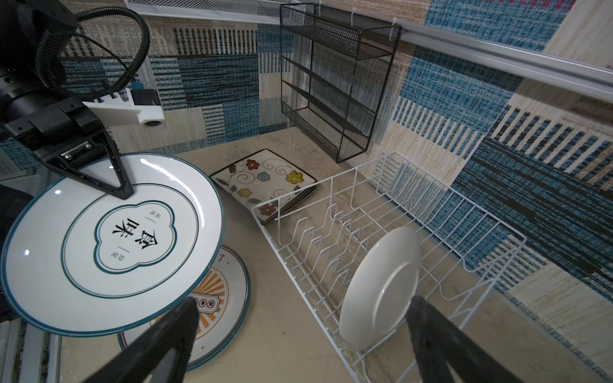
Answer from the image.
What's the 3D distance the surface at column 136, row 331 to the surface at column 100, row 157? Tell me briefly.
Straight line: 10.1 inches.
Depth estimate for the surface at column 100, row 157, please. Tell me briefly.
Roughly 10.5 inches.
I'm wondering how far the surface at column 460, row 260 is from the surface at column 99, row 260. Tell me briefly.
About 25.4 inches.
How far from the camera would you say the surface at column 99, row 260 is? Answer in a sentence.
It's 9.4 inches away.
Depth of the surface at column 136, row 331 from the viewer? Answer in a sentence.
The surface at column 136, row 331 sits about 13.4 inches away.
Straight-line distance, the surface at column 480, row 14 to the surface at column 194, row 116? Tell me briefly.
30.8 inches or so.
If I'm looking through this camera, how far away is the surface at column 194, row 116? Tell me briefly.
29.1 inches or so.
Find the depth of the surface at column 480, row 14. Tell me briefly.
Roughly 15.6 inches.
